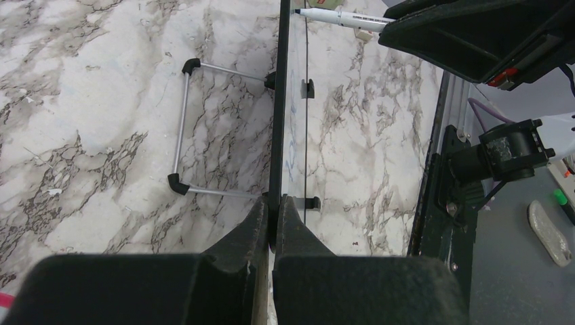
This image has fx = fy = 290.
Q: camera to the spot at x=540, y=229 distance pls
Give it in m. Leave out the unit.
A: 0.654
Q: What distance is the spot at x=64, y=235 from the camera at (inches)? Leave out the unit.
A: 9.4
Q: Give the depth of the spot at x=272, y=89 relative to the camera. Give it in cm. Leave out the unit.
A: 39.5
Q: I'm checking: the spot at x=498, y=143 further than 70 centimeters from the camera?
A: no
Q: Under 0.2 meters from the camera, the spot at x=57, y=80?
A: no
